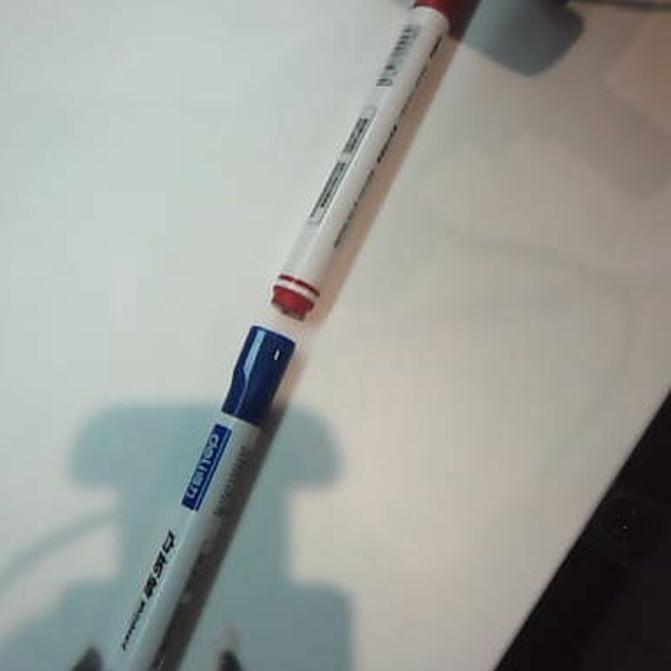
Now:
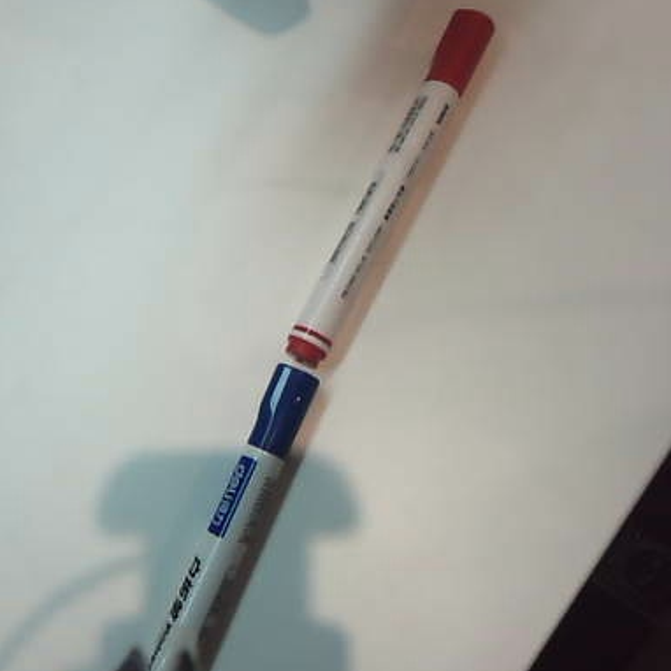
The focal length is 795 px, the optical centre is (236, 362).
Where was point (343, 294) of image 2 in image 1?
[332, 242]
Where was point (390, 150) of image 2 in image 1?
[380, 82]
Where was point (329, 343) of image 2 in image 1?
[316, 292]
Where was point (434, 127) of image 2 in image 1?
[427, 61]
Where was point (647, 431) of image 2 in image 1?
[645, 386]
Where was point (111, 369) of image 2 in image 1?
[82, 320]
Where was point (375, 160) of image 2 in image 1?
[363, 93]
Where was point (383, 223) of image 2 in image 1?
[376, 166]
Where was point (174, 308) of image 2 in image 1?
[149, 255]
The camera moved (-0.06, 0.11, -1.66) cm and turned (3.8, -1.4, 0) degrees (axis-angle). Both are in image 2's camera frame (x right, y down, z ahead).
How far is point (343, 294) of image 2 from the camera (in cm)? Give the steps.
Match in image 1: (332, 242)
Lens distortion: small
Corrected for the turn = (332, 242) rotated by (-3.8, 1.4, 0) degrees = (351, 295)
Parallax in x = 351 - 343 = 8 px, too small to triangulate
Estimated depth: about 28.2 cm
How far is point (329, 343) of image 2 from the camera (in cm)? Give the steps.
Match in image 1: (316, 292)
Lens distortion: small
Corrected for the turn = (316, 292) rotated by (-3.8, 1.4, 0) degrees = (335, 345)
Parallax in x = 335 - 329 = 6 px, too small to triangulate
Estimated depth: about 28.2 cm
